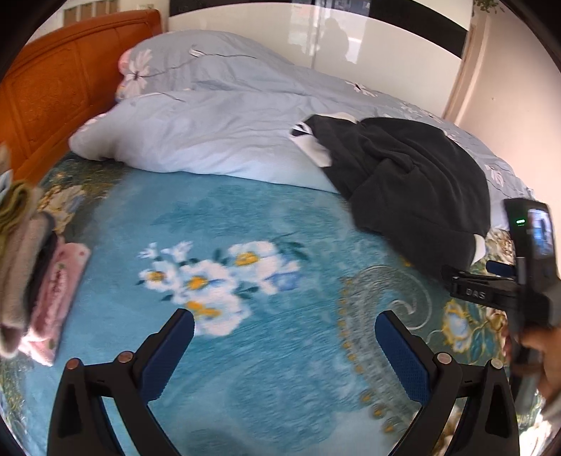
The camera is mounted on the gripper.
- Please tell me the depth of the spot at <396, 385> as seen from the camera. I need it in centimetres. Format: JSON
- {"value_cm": 18.5}
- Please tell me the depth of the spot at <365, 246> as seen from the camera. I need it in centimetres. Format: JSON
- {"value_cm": 32.1}
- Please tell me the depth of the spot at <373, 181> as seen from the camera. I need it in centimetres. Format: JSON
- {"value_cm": 33.7}
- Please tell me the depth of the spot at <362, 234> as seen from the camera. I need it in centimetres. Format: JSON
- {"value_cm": 33.7}
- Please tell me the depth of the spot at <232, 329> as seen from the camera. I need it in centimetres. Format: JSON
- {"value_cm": 22.9}
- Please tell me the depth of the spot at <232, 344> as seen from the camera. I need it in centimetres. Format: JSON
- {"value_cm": 21.8}
